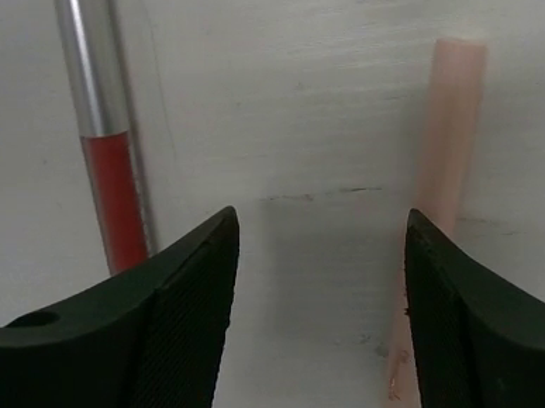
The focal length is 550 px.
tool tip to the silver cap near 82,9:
88 mm.
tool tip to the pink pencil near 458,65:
56 mm.
